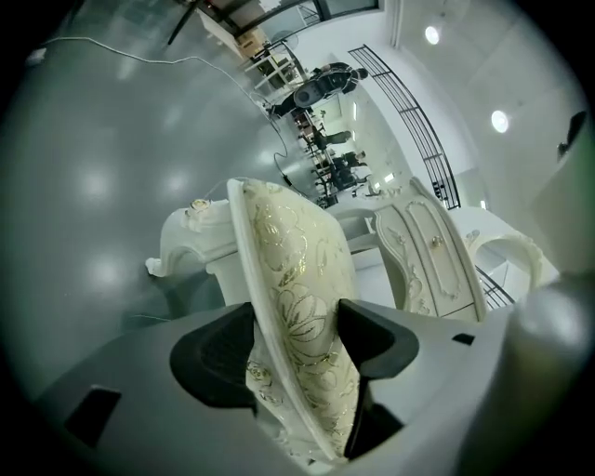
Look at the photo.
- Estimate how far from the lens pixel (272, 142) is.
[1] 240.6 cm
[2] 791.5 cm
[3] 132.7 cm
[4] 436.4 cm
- 3
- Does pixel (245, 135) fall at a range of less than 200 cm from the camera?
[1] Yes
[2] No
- 1
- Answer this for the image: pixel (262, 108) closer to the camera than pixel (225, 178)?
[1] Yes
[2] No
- 2
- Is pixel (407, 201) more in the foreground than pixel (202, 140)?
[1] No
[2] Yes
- 2
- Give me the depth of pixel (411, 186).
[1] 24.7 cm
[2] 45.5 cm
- 2
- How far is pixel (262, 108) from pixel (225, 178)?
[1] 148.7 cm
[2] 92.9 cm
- 1
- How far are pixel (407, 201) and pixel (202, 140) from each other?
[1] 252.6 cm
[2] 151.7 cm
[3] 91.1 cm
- 3
